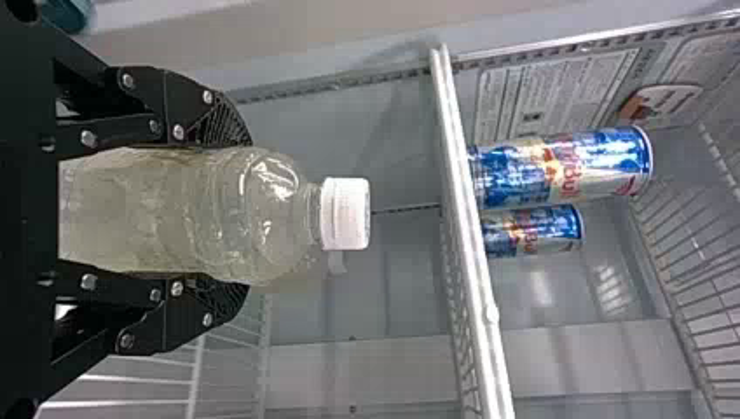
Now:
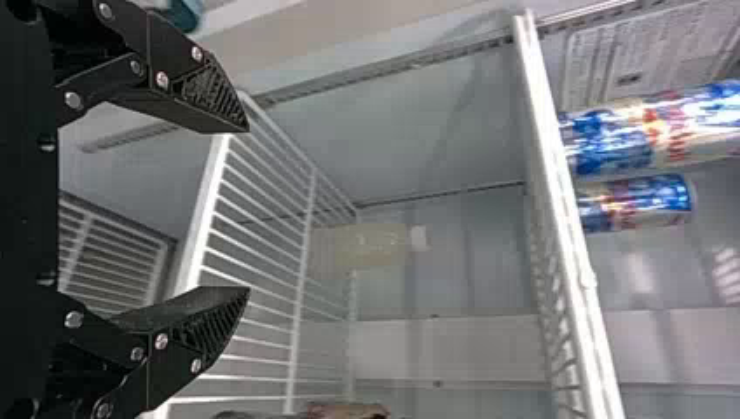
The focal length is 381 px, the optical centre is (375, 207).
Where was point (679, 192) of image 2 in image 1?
[572, 222]
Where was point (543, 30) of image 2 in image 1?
[458, 66]
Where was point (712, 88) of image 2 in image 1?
[596, 134]
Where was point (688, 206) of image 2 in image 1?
[579, 235]
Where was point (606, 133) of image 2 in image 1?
[511, 169]
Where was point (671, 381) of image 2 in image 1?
[564, 392]
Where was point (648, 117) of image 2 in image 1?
[546, 157]
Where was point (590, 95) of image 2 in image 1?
[499, 128]
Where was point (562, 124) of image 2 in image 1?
[473, 157]
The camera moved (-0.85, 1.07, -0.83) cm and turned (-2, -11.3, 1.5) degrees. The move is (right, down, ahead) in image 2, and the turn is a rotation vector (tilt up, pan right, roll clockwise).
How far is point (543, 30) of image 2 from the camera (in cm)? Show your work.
Same point in image 1: (458, 66)
Lens distortion: small
With the camera's turn undone = (458, 66) rotated by (2, 11.3, -1.5) degrees = (539, 37)
Parallax in y = 37 - 30 = 7 px, too small to triangulate
Depth by eye: about 32.8 cm
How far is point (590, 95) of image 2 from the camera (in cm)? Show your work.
Same point in image 1: (499, 128)
Lens distortion: small
With the camera's turn undone = (499, 128) rotated by (2, 11.3, -1.5) degrees = (588, 102)
Parallax in y = 102 - 95 = 7 px, too small to triangulate
Depth by eye: about 40.2 cm
